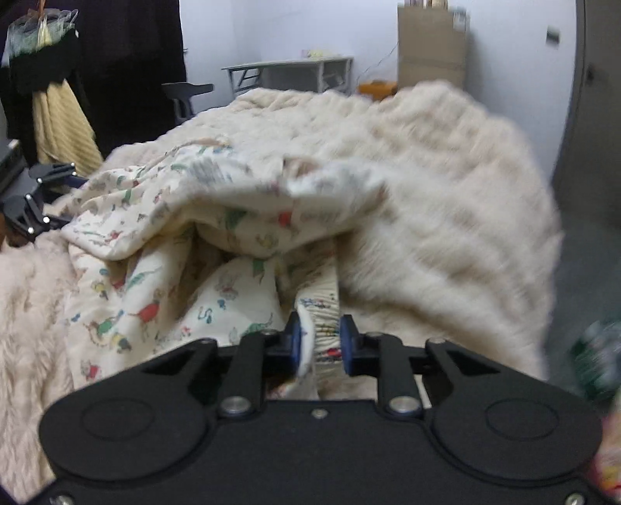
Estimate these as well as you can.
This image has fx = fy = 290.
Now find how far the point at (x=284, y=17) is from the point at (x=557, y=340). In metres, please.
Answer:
Around 2.795 metres, point to point.
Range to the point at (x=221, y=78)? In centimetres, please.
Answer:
Approximately 224.0 centimetres.
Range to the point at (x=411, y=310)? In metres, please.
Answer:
Roughly 0.189 metres.
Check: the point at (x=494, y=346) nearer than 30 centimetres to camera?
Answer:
Yes.
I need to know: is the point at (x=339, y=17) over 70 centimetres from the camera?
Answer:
Yes.
